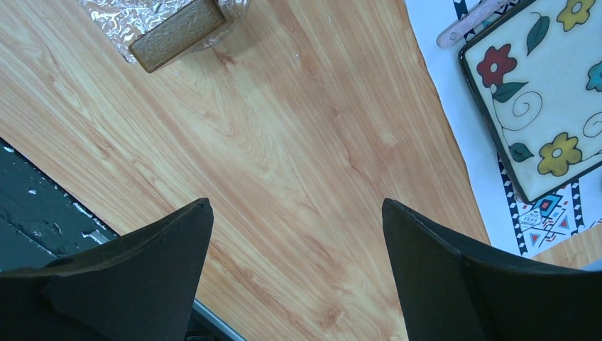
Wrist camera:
<question>The pink handle at (471, 21) on the left side of the tool? Answer yes or no.</question>
<answer>no</answer>
<question>How far must I translate sideways so my jaws align with the floral plate at (546, 93)? I need it in centimeters.</question>
<answer>25.4 cm right</answer>
